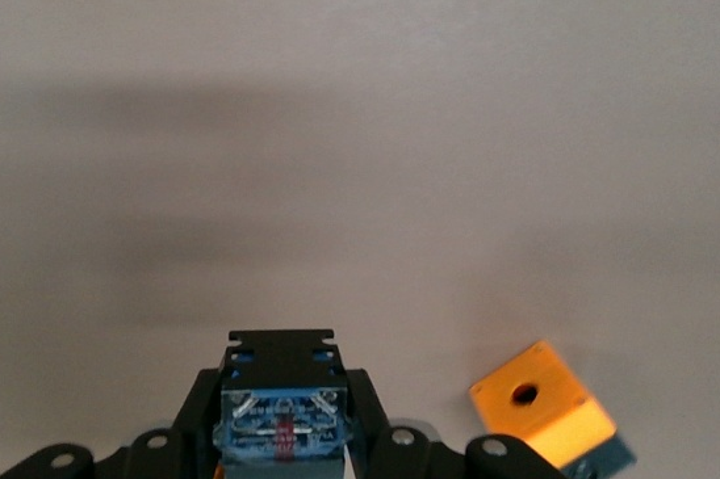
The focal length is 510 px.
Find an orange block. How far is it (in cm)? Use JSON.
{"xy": [541, 410], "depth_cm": 34.8}
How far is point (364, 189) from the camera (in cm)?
36.0
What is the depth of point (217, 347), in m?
0.394
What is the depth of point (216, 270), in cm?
37.5
